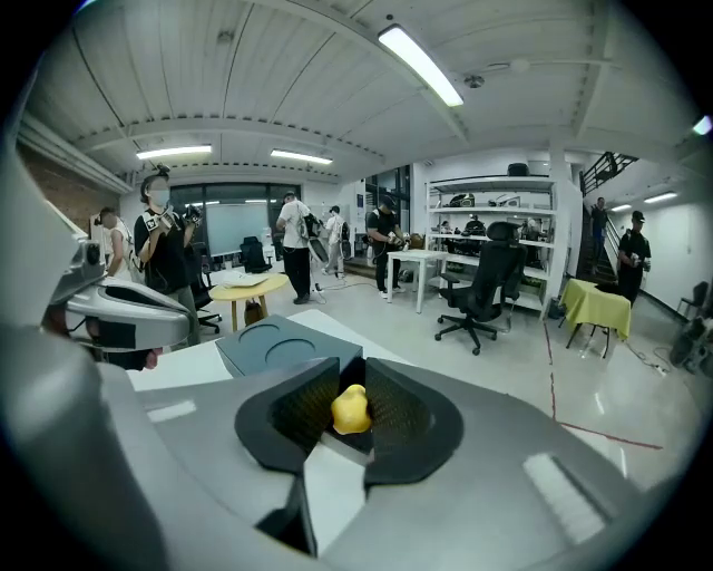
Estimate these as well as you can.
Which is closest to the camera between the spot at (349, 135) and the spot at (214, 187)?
The spot at (349, 135)
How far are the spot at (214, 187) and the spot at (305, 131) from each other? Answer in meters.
2.9 metres
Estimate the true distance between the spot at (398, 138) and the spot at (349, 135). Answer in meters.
1.0 metres
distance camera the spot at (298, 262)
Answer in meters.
2.5 metres
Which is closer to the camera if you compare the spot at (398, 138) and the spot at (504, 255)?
The spot at (504, 255)
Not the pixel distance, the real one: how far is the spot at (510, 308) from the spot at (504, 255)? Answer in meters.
1.7 metres
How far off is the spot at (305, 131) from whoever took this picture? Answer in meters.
2.3 metres
